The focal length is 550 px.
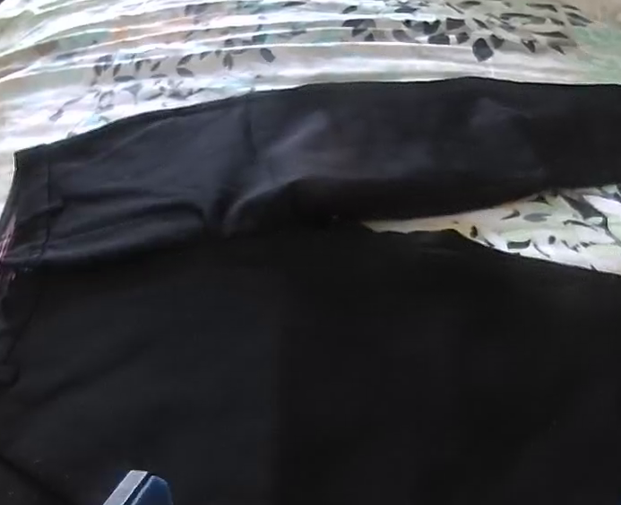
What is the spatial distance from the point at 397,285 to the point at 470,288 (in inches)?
1.82

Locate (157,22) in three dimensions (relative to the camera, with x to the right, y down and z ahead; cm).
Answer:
(-21.9, -31.8, 70.2)

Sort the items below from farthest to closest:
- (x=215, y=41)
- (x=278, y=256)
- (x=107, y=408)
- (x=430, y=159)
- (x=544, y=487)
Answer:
(x=215, y=41) → (x=430, y=159) → (x=278, y=256) → (x=107, y=408) → (x=544, y=487)

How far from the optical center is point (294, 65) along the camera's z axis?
0.583 m

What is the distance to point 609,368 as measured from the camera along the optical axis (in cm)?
29.7

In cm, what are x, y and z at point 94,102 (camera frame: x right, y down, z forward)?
(-24.2, -16.9, 56.9)

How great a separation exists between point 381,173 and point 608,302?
7.33 inches

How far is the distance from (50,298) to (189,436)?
0.154 m

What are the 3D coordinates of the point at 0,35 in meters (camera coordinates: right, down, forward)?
(-0.530, -0.373, 0.776)

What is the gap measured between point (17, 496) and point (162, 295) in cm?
15.3

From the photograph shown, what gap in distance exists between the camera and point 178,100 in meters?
0.551

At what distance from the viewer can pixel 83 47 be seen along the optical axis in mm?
676

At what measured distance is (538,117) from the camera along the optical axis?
0.489m

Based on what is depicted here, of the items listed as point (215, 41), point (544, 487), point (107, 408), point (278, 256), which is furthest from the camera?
point (215, 41)

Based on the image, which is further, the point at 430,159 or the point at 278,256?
the point at 430,159

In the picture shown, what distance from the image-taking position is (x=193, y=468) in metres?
0.264

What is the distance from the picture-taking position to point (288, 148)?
1.490 feet

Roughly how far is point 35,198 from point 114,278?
5.83 inches

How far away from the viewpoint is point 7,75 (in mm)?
653

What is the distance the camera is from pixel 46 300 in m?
0.353

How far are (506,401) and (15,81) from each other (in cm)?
68.9

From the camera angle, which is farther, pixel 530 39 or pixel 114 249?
pixel 530 39

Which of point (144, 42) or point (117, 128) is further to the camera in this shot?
point (144, 42)
